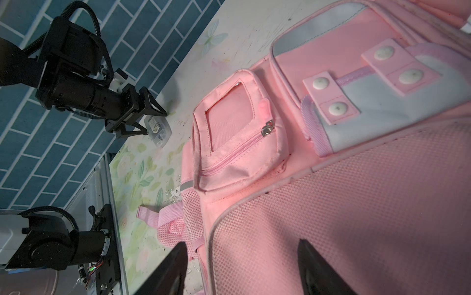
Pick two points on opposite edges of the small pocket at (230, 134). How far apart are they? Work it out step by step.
Actual size ≈ 11.8 cm
Edges: (194, 156), (275, 109)
Size in the image = √((275 − 194)² + (156 − 109)²) = 94 px
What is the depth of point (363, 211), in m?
0.107
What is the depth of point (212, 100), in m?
0.252
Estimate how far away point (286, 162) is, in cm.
15.1
